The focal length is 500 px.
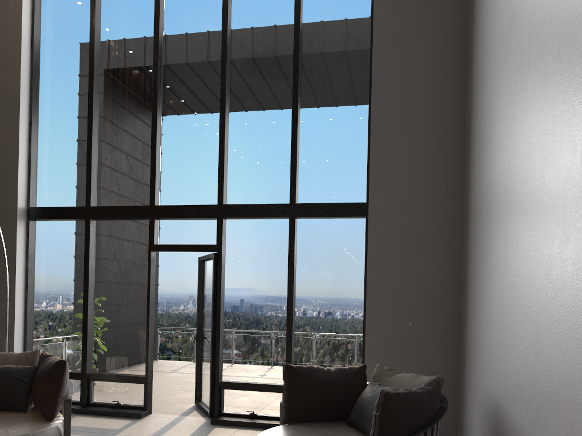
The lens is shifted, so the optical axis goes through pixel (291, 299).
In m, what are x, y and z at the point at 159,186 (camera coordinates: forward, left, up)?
(6.03, 1.60, 1.36)

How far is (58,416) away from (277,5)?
499 centimetres

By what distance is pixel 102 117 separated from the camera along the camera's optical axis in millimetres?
6194

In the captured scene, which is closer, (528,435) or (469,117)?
(528,435)

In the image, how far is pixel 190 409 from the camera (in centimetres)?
633

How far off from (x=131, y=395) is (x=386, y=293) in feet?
10.9

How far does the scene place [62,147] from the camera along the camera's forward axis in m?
6.31

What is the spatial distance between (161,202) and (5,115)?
226 cm

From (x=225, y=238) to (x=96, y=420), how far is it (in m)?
2.56

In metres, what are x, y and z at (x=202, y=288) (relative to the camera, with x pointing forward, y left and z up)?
(6.55, 1.16, 0.13)

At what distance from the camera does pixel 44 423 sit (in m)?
4.02

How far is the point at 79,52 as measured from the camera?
626 cm

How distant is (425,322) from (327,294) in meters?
1.13

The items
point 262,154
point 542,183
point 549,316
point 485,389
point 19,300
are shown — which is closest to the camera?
point 549,316

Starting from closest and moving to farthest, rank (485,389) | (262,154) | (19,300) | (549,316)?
(549,316), (485,389), (262,154), (19,300)

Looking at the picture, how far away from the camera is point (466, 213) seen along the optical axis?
486 centimetres

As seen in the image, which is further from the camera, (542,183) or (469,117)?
(469,117)

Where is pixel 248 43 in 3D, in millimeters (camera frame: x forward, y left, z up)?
(5816, 502, 2990)

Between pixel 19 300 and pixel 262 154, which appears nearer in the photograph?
pixel 262 154

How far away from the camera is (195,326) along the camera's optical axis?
954 inches

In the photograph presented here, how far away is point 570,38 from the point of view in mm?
2005

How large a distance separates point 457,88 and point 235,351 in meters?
3.71

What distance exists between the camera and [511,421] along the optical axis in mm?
2825
